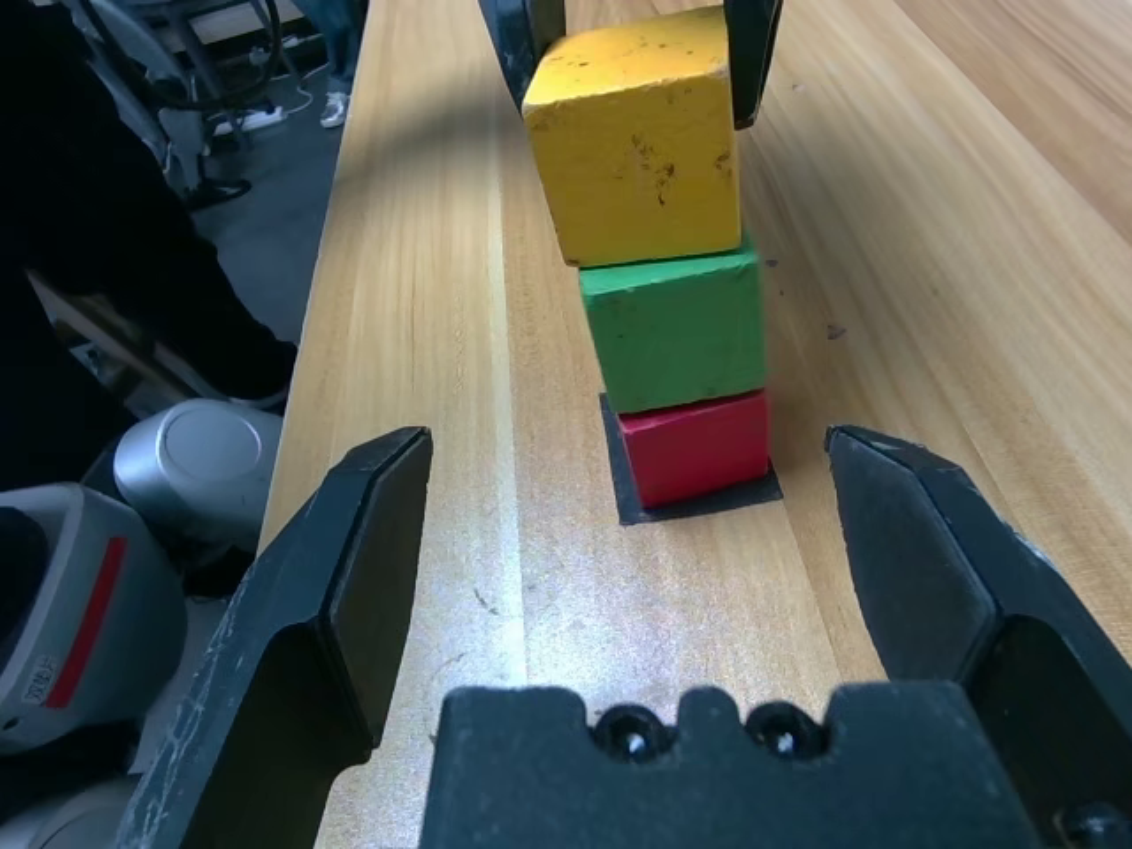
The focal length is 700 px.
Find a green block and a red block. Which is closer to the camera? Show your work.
Green block: at (676, 329), depth ≈ 16.4 cm
Red block: at (699, 451), depth ≈ 19.8 cm
Comparison: 16.4 < 19.8
Closer to the camera: green block
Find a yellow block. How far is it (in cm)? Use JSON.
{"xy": [634, 135], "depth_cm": 13.9}
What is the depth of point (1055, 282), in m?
0.237
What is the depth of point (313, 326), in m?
0.305
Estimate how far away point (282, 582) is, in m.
0.085
